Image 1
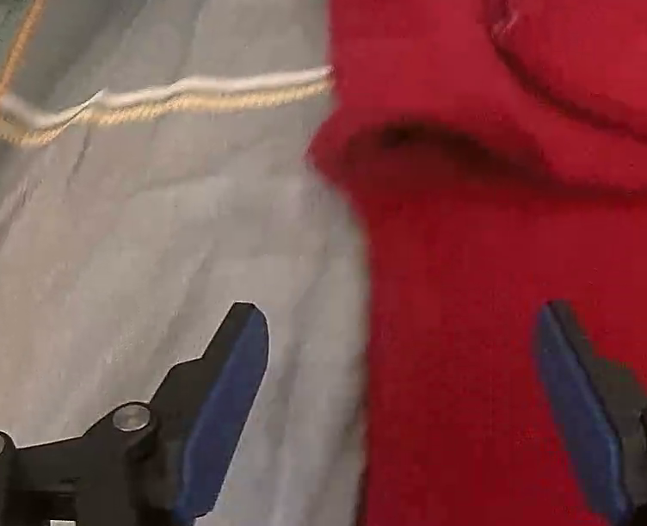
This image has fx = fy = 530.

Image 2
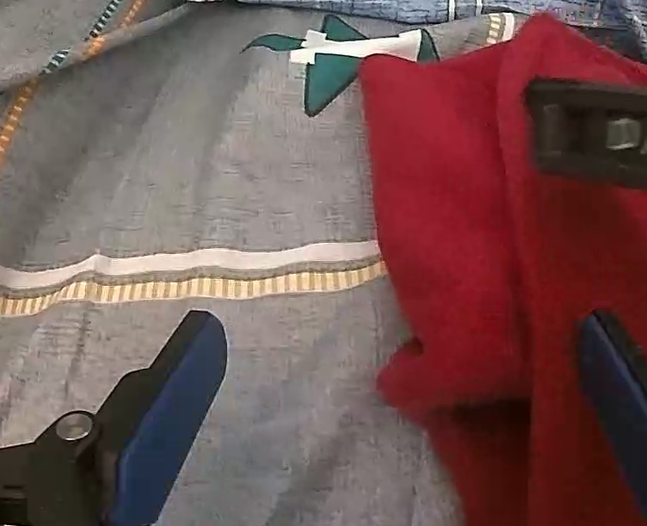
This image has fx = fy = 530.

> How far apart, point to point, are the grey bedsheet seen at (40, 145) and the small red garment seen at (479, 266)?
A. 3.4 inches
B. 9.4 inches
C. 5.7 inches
C. 5.7 inches
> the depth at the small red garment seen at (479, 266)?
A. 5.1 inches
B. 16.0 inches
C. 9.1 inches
A. 5.1 inches
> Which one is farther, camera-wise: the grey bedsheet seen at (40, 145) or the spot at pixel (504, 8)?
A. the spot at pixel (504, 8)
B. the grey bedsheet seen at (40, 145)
A. the spot at pixel (504, 8)
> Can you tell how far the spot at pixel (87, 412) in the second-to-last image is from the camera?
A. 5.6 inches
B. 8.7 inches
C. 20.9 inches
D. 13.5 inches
A. 5.6 inches
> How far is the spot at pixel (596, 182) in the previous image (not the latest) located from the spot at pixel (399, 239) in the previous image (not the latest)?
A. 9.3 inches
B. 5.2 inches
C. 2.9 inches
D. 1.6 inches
C. 2.9 inches
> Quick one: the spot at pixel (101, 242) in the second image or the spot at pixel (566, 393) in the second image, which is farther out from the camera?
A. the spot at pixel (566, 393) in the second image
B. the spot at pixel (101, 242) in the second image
B. the spot at pixel (101, 242) in the second image
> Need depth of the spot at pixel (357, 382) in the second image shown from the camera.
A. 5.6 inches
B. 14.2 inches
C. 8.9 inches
A. 5.6 inches
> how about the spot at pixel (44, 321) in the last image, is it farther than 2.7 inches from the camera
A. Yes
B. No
A. Yes
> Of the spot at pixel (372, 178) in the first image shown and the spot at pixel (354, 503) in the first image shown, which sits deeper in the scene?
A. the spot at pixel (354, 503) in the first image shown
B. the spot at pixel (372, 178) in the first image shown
B. the spot at pixel (372, 178) in the first image shown
